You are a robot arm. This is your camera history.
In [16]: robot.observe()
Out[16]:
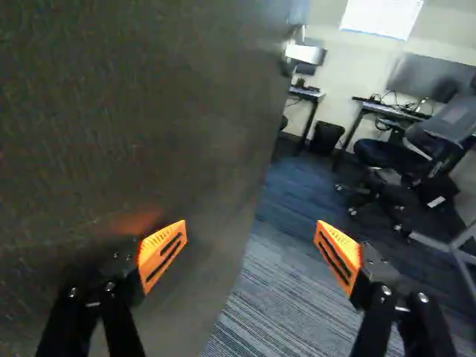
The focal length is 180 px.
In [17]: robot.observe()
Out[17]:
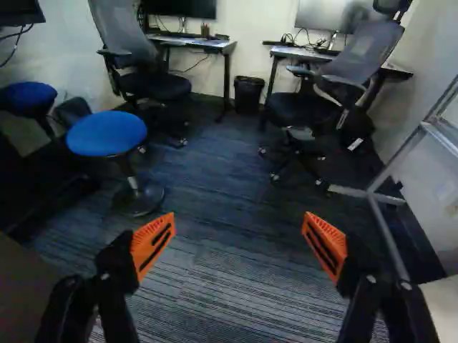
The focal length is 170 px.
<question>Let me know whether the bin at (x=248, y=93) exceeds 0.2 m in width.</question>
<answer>yes</answer>
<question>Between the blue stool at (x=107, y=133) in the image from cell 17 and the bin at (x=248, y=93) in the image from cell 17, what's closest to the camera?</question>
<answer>Going with the blue stool.</answer>
